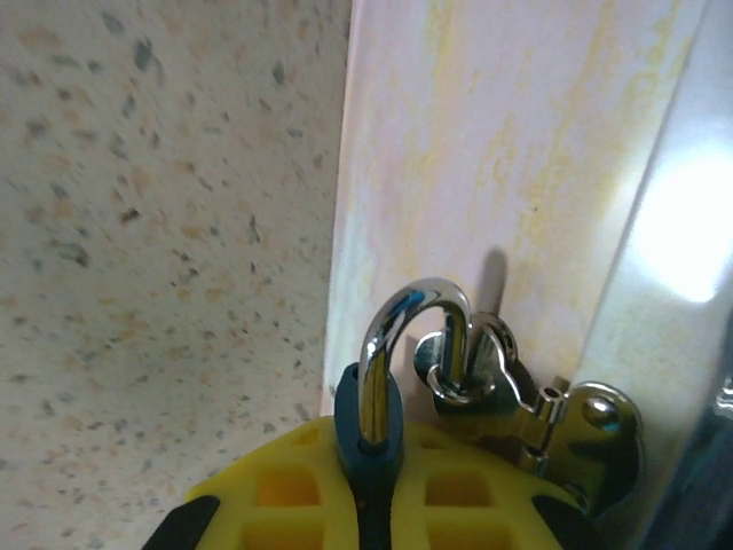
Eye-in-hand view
the speckled table at (x=149, y=206) distance to camera (mm):
88
the silvery clasp at (x=568, y=425) camera range (mm):
64
the silvery clasp at (x=568, y=425) ↔ the speckled table at (x=149, y=206) distance (mm):
84
point-to-point distance the pink illustrated box at (x=493, y=160)–the padlock at (x=364, y=415) (mm):
46
